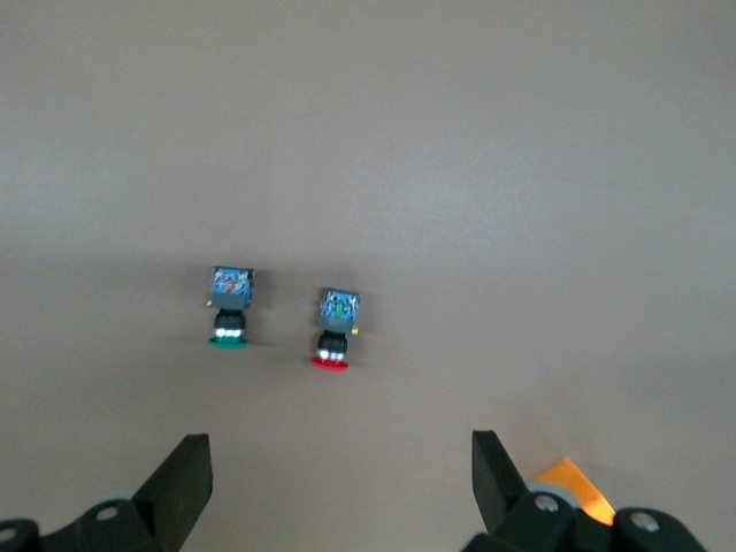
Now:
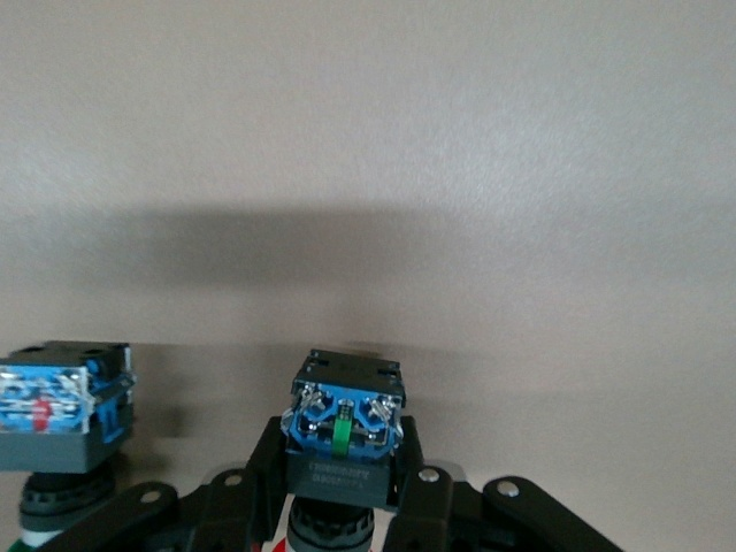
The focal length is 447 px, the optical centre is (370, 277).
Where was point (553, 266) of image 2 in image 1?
[420, 248]
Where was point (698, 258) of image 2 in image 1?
[473, 248]
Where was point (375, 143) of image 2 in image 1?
[356, 198]
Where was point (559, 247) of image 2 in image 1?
[422, 241]
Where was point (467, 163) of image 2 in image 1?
[389, 208]
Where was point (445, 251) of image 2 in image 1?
[380, 239]
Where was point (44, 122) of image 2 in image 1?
[235, 181]
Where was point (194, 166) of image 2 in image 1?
[289, 201]
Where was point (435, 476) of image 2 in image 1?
on the gripper
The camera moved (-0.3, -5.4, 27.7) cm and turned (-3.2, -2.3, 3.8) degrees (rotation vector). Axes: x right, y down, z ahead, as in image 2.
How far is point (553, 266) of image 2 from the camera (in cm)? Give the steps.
Same point in image 1: (420, 248)
Lens distortion: small
Corrected for the turn = (420, 248) rotated by (3.2, 2.3, -3.8) degrees = (436, 219)
Shift in x = 436 - 553 = -117 px
Pixels from centre = 436 - 370 = 66 px
Depth = (focal length · move right - pixels from centre · move ahead) / shift = (447 · (-0.3) - 66 · 27.7) / (-117) = (-134.1 - 1828.2) / (-117) = -1962.3 / (-117) = 16.8 cm
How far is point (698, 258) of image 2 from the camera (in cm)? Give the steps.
Same point in image 1: (473, 248)
Lens distortion: small
Corrected for the turn = (473, 248) rotated by (3.2, 2.3, -3.8) degrees = (490, 215)
Shift in x = 490 - 698 = -208 px
Pixels from centre = 490 - 370 = 120 px
Depth = (focal length · move right - pixels from centre · move ahead) / shift = (447 · (-0.3) - 120 · 27.7) / (-208) = (-134.1 - 3324) / (-208) = -3458.1 / (-208) = 16.6 cm
